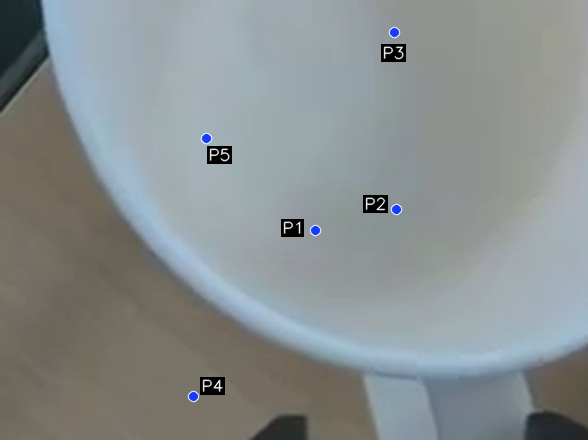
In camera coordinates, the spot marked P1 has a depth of 126 mm.
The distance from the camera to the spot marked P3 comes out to 128 mm.
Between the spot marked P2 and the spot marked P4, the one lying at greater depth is the spot marked P4.
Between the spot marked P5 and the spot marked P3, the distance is 32 mm.
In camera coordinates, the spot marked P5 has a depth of 123 mm.
